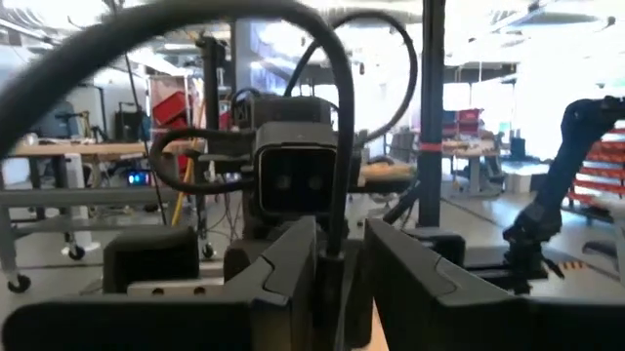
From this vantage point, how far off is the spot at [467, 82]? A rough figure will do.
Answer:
492 cm
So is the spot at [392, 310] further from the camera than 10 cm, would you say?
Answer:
no
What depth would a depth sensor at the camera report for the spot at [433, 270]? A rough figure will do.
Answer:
7 cm
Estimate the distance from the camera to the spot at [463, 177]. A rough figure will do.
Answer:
482 cm
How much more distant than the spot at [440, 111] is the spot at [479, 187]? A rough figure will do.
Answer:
388 cm
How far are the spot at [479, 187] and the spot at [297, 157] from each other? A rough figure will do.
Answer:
494 cm
